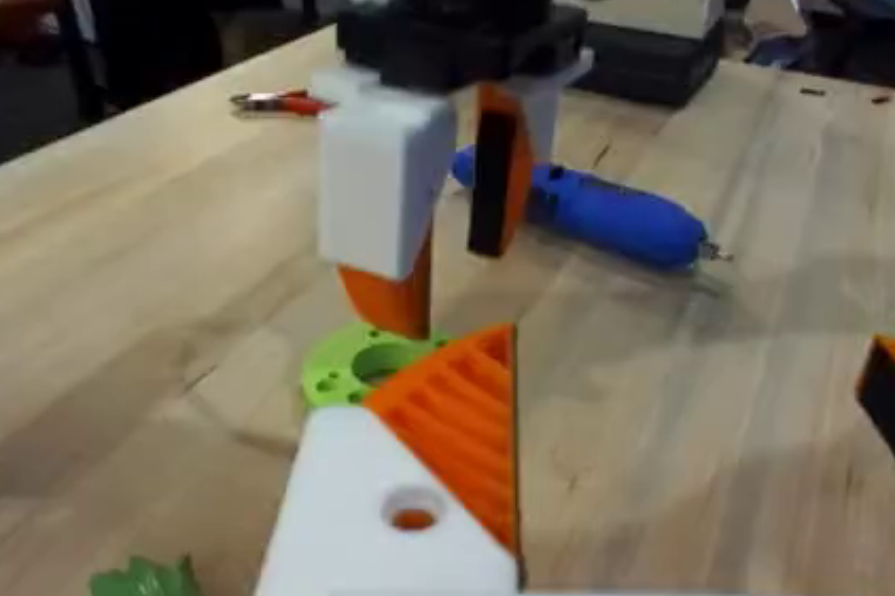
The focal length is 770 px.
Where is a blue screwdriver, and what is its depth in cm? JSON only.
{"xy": [622, 219], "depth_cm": 52.4}
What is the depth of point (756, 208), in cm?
62.2
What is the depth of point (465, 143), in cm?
70.6
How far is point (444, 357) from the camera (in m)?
0.172
